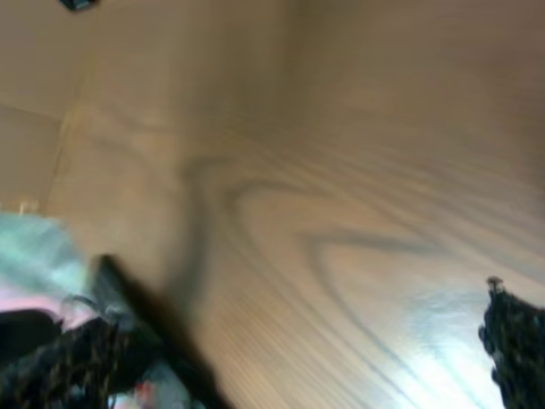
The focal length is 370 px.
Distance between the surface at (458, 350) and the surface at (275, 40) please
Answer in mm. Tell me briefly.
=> They're about 290mm apart.
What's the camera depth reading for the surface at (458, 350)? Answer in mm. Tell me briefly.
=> It's 195mm away.
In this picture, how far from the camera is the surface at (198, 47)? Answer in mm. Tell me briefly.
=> The surface at (198, 47) sits about 439mm away.
